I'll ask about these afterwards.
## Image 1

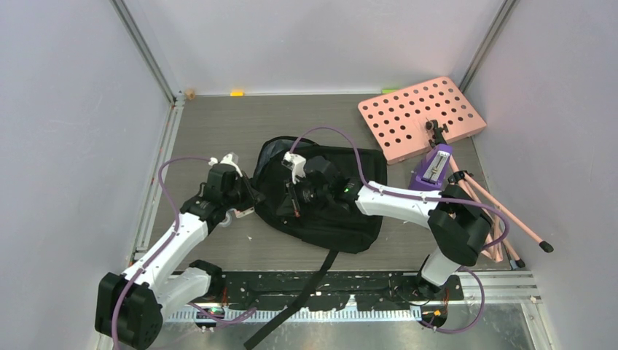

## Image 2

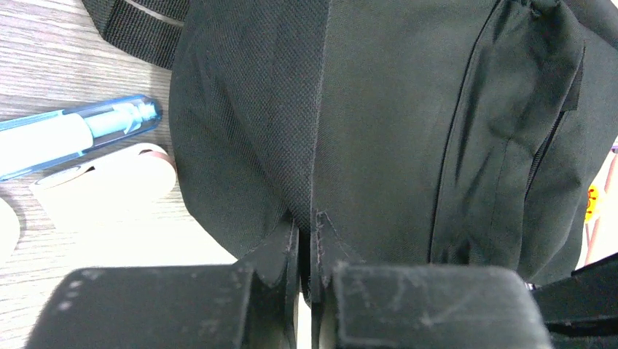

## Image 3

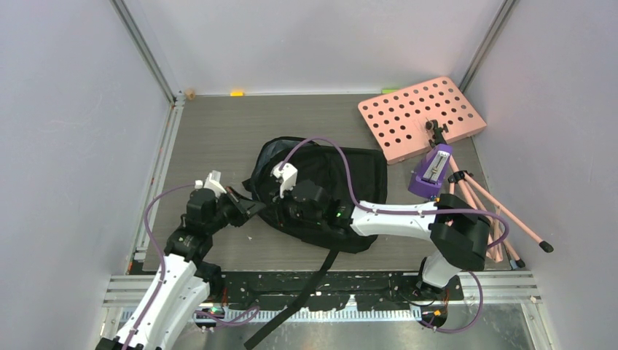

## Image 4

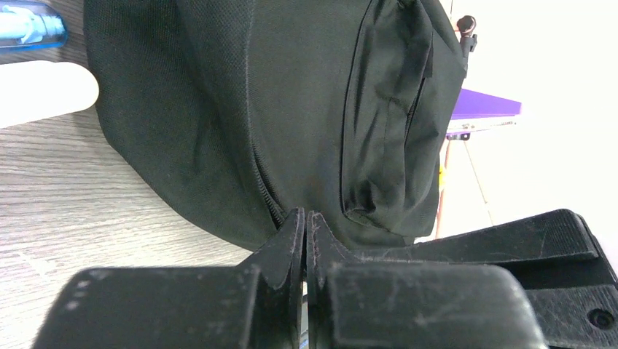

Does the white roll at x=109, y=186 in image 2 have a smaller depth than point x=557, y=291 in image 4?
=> No.
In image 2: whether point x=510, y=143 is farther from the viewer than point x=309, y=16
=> Yes.
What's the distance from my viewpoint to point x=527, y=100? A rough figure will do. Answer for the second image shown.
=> 0.24 m.
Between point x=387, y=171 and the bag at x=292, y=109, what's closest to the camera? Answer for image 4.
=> The bag at x=292, y=109.
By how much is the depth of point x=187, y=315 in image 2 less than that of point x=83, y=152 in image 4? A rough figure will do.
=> 0.15 m.
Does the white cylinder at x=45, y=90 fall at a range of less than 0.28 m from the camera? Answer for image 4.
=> Yes.
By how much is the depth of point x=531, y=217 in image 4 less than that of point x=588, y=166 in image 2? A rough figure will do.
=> 0.09 m.
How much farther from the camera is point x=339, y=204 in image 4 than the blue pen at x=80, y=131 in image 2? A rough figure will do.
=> 0.10 m.
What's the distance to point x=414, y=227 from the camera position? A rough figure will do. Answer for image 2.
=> 0.23 m.
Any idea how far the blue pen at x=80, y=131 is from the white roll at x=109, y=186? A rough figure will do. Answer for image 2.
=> 0.03 m.
